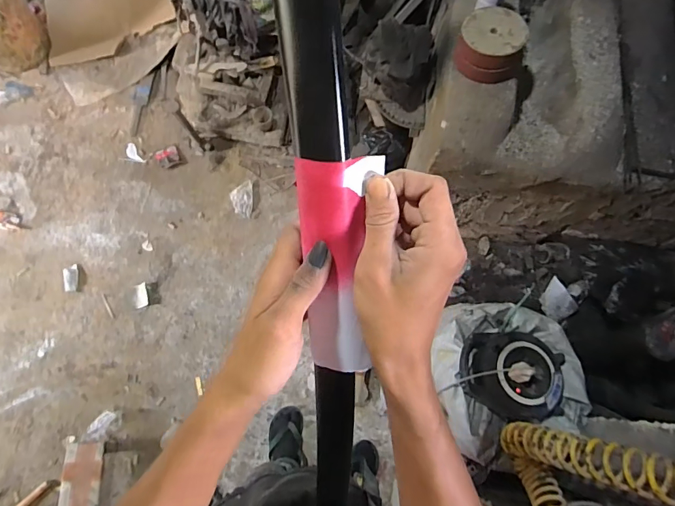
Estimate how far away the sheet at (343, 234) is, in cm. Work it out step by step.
Edges: (339, 162), (339, 371)
Physical size ≈ 14.6 cm
Size in pixels = 371 - 162 = 209 px
Focal length ≈ 430 px
Distance = focal length × physical size / size in pixels = 430 × 14.6 / 209 = 30.0 cm
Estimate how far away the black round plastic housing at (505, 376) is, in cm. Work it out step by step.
Edges: (459, 381), (563, 381)
Physical size ≈ 24.7 cm
Size in pixels = 563 - 459 = 104 px
Distance = focal length × physical size / size in pixels = 430 × 24.7 / 104 = 102.1 cm
